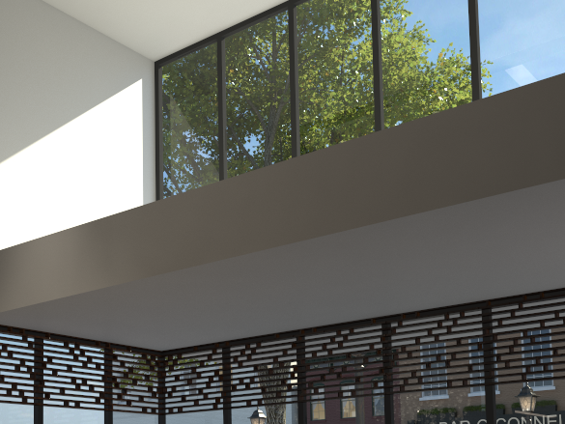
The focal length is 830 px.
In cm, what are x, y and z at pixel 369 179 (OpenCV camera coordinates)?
(46, -16, 469)

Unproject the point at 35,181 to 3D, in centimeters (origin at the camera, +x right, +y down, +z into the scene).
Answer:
(-224, -28, 769)

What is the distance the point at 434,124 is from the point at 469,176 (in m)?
0.36

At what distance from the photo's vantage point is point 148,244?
18.3ft

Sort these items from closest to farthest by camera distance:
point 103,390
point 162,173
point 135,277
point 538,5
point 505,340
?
point 135,277 → point 505,340 → point 538,5 → point 103,390 → point 162,173

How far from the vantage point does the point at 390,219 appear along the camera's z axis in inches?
179

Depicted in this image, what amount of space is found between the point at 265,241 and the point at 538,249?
5.41 feet

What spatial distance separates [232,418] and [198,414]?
1.42ft

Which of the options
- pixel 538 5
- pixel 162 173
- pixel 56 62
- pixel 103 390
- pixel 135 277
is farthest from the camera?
pixel 162 173

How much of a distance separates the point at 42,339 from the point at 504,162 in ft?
14.9

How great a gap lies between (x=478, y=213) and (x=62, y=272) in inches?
121

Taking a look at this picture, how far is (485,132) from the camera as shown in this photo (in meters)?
4.36

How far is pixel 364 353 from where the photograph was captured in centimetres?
706

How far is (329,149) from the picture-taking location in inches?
193

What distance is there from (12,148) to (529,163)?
16.1 ft

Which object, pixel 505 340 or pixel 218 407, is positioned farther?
pixel 218 407

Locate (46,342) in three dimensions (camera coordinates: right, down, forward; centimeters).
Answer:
(-211, 114, 733)

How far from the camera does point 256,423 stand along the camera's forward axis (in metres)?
7.55

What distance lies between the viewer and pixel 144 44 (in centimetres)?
913

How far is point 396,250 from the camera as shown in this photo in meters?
5.11

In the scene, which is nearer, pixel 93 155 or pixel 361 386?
pixel 361 386

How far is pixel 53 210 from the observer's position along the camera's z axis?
7782 mm

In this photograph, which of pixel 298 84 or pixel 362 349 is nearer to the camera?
pixel 362 349
